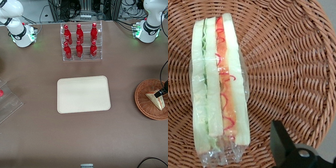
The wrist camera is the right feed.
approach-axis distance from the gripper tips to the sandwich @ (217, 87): 27 millimeters.
